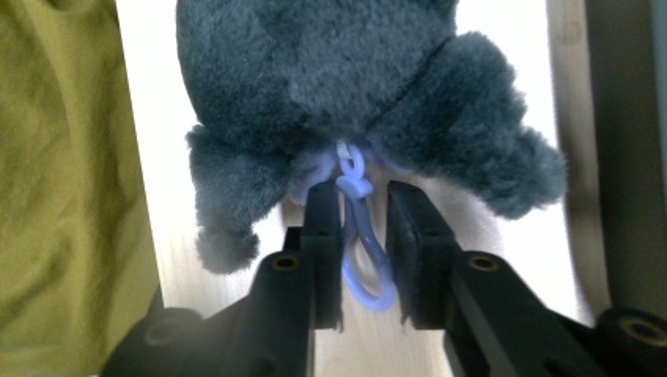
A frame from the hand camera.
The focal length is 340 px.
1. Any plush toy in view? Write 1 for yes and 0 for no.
1
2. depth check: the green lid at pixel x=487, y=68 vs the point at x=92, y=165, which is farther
No green lid in view, so I can't say.
